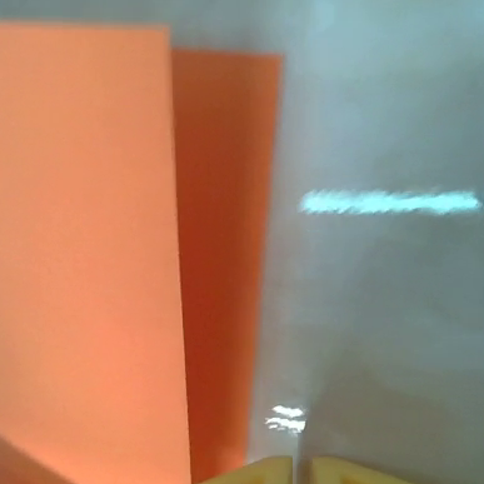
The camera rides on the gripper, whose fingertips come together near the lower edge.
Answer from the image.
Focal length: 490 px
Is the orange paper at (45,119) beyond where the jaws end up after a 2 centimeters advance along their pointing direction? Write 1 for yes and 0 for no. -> 1
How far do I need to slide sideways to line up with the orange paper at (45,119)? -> Left: 5.2 centimeters.
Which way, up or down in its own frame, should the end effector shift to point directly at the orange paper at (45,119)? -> Up.
